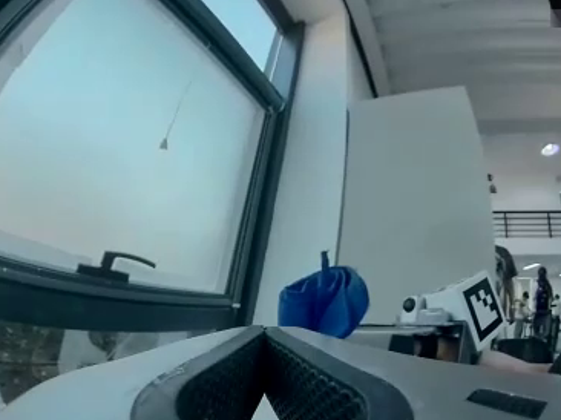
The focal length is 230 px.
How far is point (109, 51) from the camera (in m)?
0.450
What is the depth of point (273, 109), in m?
0.922
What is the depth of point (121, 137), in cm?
51.0
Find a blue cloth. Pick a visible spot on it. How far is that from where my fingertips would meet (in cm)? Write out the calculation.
Where the fingertips would meet: pixel (274, 319), depth ~ 11.0 cm
Blue cloth: pixel (325, 302), depth ~ 18.2 cm
Ahead = object depth - fingertip depth = 18.2 - 11.0 = 7.2 cm
Right of the fingertips ~ 4.8 cm
Down from the fingertips ~ 2.1 cm
Total distance = sqrt(ahead**2 + right**2 + down**2) = sqrt(7.2**2 + 4.8**2 + 2.1**2) = 8.9 cm
